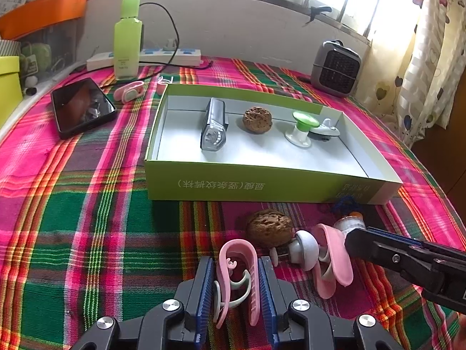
1. Would moving the gripper leftward in the image take it from the green-topped knob toward the flashlight?
yes
2. With y growing downward, would a filter keeping objects whose y is greater than the y of the green-topped knob keep the green box lid?
yes
3. Raising the minimum range of a depth filter until one of the green box lid or the green-topped knob is dropped, which goes first?
the green box lid
4. If this image had been mistakenly mirrored left-to-right, on which side of the flashlight would the green-topped knob appear, right or left?
left
5. Would the camera flash's light be weaker by the time it reached the green-topped knob than at the green box lid?
yes
6. Compared with the flashlight, does the pink clip need the focus ring turned more toward infinity?
no
